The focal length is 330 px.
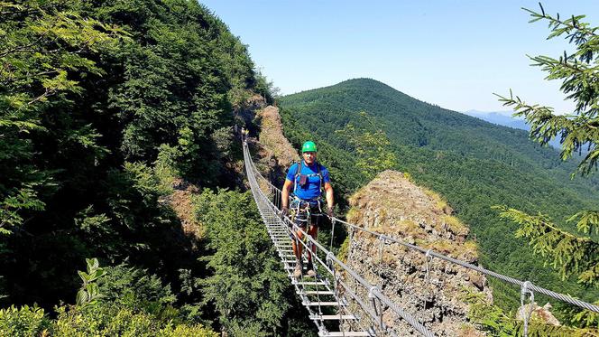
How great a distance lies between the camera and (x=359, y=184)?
46.9 meters

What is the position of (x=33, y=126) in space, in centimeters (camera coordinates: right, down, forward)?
(-416, -66, 521)

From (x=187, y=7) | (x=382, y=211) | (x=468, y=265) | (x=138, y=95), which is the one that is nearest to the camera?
(x=468, y=265)

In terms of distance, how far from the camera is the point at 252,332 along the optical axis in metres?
13.2

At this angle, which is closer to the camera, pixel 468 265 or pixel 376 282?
pixel 468 265

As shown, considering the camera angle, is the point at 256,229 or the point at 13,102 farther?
the point at 256,229

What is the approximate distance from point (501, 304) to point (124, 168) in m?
16.7

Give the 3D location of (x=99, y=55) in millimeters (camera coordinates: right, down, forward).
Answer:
(-11080, -6253, 18438)

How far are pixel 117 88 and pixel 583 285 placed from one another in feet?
68.9

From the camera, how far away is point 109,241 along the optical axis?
33.7 ft

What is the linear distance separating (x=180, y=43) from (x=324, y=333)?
23492 millimetres

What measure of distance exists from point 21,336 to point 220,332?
41.0 feet

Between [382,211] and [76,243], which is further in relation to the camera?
[382,211]

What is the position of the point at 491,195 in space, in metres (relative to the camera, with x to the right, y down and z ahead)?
(44.61, 6.30, 77.38)

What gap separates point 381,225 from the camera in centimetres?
985

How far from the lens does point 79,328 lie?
498 cm

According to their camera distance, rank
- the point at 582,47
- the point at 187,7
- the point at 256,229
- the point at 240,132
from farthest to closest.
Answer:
1. the point at 187,7
2. the point at 240,132
3. the point at 256,229
4. the point at 582,47

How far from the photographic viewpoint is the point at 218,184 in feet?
78.9

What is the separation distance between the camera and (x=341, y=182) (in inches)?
1444

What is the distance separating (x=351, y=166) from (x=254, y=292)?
47957mm

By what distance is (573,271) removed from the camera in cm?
408

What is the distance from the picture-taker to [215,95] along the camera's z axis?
23672 mm

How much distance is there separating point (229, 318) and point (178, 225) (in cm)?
541
